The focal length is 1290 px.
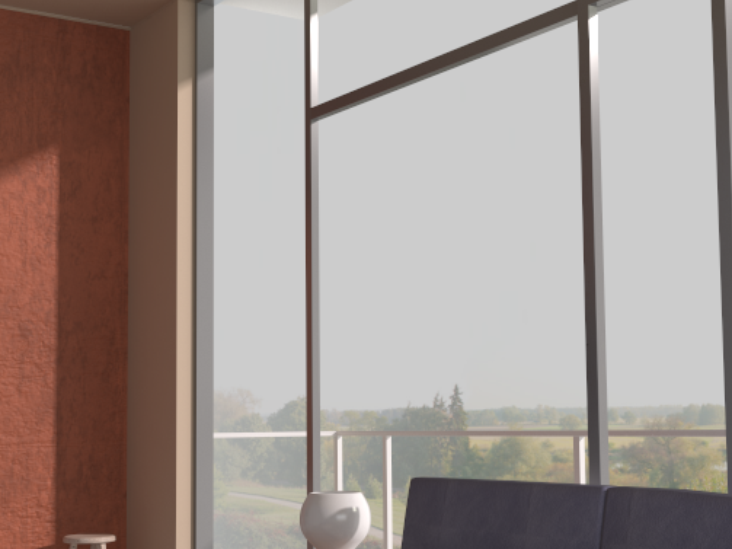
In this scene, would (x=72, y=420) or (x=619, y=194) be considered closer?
(x=72, y=420)

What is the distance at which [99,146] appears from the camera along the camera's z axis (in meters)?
6.53

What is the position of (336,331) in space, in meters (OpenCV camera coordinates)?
(-0.52, 1.02, 23.05)

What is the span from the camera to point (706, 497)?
9.44 ft

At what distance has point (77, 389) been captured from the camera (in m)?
6.34

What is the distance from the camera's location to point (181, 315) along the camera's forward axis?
604cm

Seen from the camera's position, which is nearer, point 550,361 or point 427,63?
point 427,63

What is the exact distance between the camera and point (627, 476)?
874 inches

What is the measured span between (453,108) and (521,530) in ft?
66.5

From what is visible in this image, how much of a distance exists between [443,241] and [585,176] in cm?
1916

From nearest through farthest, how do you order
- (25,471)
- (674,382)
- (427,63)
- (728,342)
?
(728,342), (427,63), (25,471), (674,382)

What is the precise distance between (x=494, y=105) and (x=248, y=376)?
21.5ft

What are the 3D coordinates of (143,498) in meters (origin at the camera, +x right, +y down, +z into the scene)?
(-1.08, 1.09, 6.25)

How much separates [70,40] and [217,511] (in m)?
17.3

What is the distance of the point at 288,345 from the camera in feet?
75.9

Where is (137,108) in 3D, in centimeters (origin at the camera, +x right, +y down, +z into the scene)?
(-115, -83, 655)

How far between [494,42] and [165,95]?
2376mm

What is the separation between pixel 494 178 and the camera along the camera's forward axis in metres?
23.0

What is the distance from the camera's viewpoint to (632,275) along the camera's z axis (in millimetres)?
22567

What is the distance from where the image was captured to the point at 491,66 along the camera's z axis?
23.3m

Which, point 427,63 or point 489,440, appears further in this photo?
point 489,440

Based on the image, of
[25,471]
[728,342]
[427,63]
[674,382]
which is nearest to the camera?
[728,342]

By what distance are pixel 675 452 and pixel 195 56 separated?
57.6 feet
